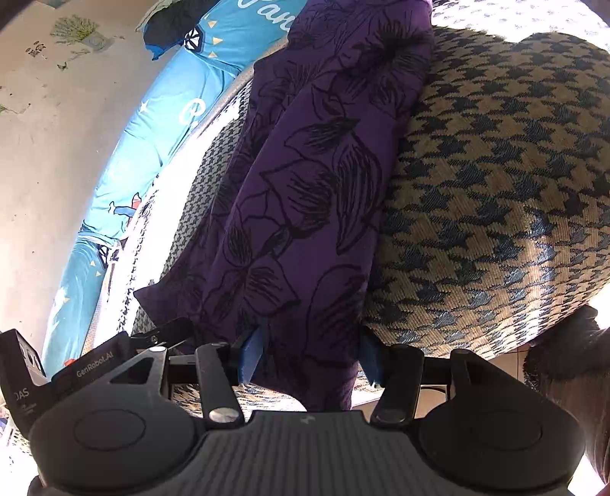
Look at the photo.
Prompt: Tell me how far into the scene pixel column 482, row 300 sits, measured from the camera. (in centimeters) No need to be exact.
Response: About 14 centimeters.

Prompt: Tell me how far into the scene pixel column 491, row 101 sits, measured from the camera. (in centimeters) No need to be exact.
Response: About 12 centimeters.

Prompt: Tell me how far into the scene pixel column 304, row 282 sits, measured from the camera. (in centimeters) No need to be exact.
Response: About 16 centimeters.

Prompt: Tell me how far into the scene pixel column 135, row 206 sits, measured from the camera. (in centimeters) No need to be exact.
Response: About 70 centimeters.

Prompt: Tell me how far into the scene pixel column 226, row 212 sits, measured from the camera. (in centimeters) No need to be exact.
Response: About 26 centimeters.

